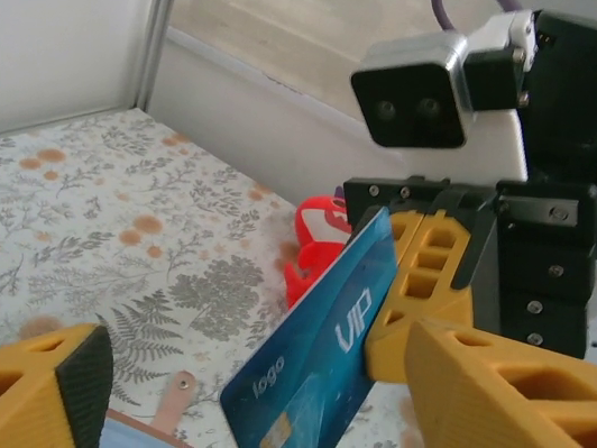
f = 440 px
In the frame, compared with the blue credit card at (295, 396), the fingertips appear higher.
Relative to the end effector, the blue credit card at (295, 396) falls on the right.
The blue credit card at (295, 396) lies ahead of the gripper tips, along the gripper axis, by 1 cm.
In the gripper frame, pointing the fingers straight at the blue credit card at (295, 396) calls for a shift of 1 cm to the right and 3 cm down.
